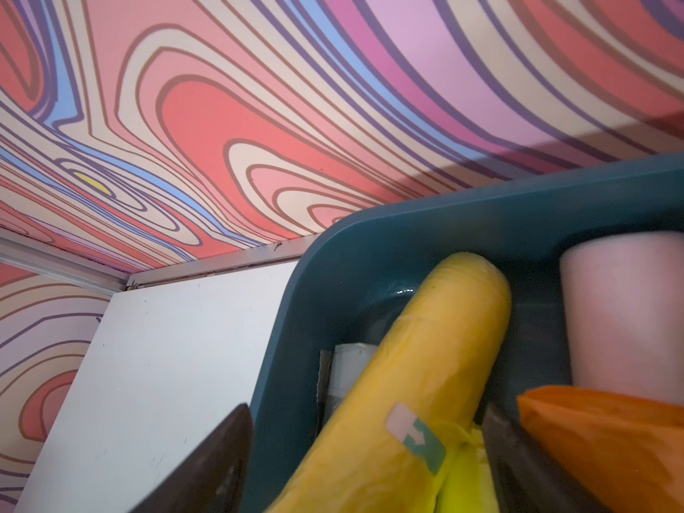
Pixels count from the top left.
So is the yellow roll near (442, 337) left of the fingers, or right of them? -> right
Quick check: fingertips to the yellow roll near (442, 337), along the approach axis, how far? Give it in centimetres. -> roughly 4.0 cm
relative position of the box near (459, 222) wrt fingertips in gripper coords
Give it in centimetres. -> right by 4.5 cm; up by 3.8 cm; forward by 7.4 cm
